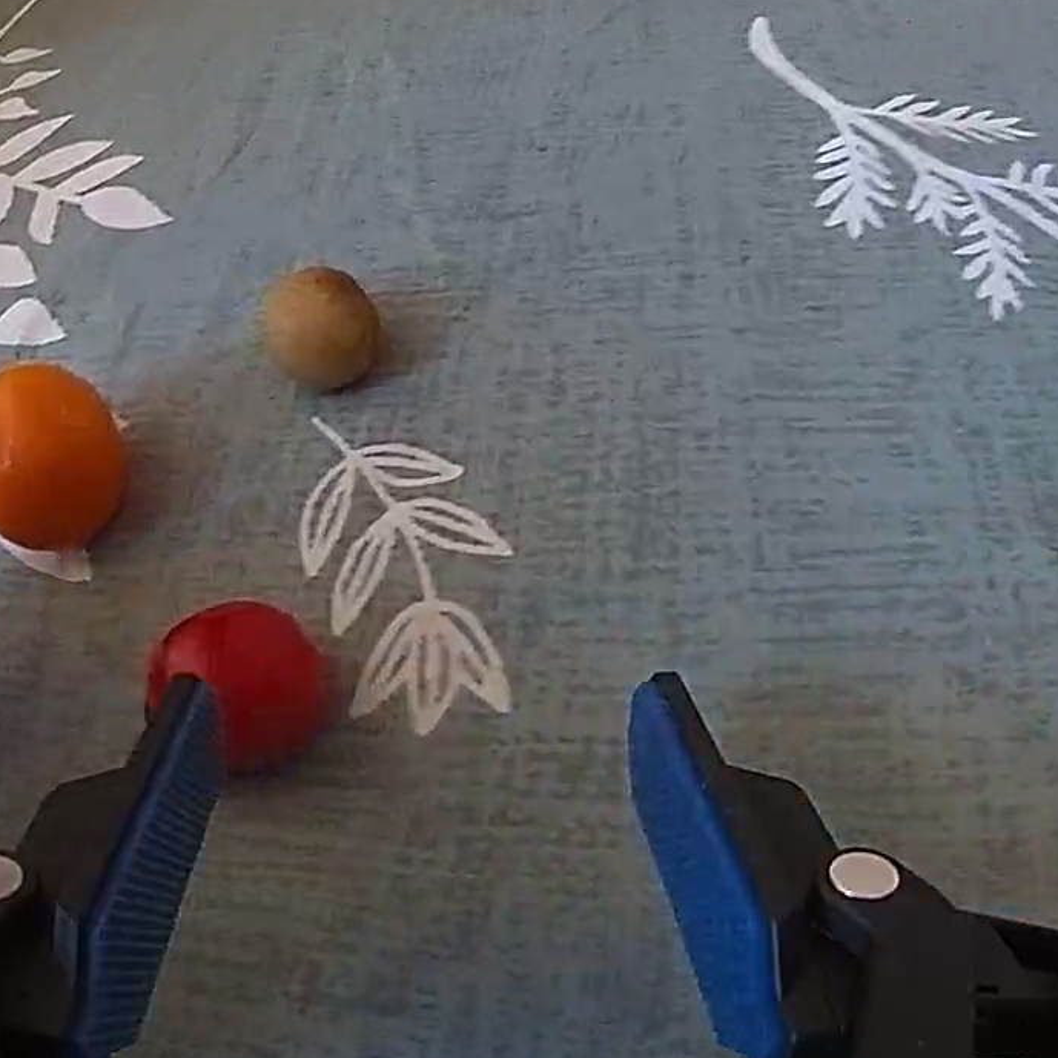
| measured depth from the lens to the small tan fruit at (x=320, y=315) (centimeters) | 19 |
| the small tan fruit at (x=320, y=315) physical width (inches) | 1 |
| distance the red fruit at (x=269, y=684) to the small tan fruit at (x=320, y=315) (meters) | 0.08 |
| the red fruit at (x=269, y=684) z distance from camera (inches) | 6 |
